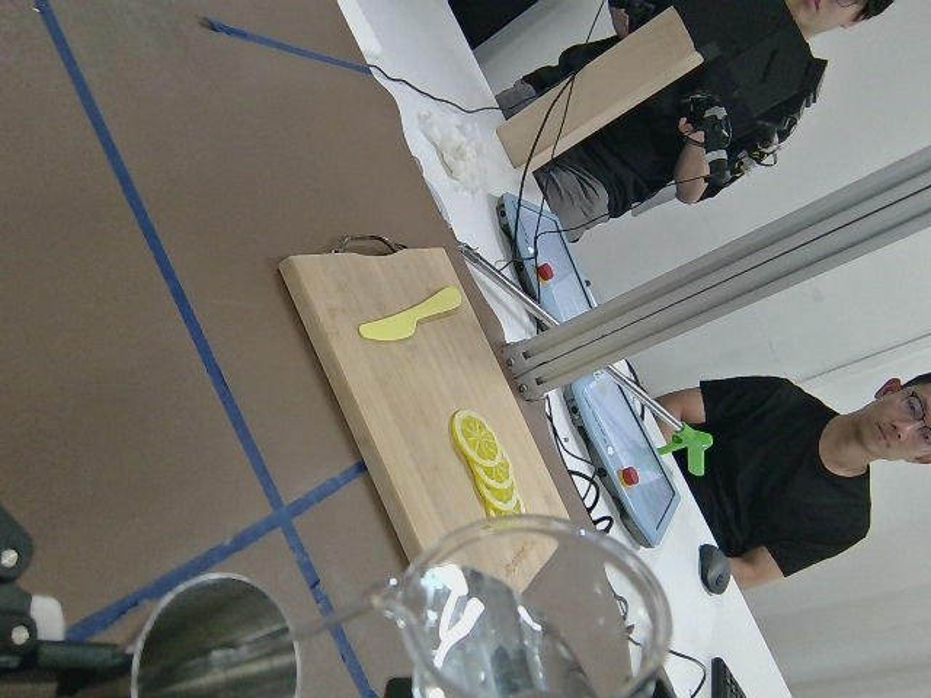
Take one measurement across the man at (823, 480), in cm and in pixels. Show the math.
Physical span ≈ 39.6 cm
Opposite edges: (794, 385), (844, 548)
Apparent span = √((844 − 794)² + (548 − 385)²) = 170 px
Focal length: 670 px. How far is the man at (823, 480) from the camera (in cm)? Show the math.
Depth = focal length × physical span / apparent span = 670 × 39.6 / 170 = 156.1 cm
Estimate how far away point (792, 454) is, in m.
1.623
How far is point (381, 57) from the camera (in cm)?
107.7
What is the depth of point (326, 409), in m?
0.506
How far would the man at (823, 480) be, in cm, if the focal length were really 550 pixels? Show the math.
Depth = focal length × physical span / apparent span = 550 × 39.6 / 170 = 128.1 cm
